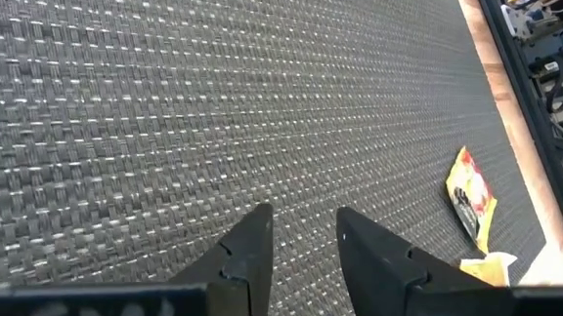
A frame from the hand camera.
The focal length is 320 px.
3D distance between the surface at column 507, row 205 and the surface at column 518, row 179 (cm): 6.1
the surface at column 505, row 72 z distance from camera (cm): 45.0
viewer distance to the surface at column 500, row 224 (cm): 29.9
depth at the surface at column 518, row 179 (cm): 36.1
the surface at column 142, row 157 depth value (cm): 11.4
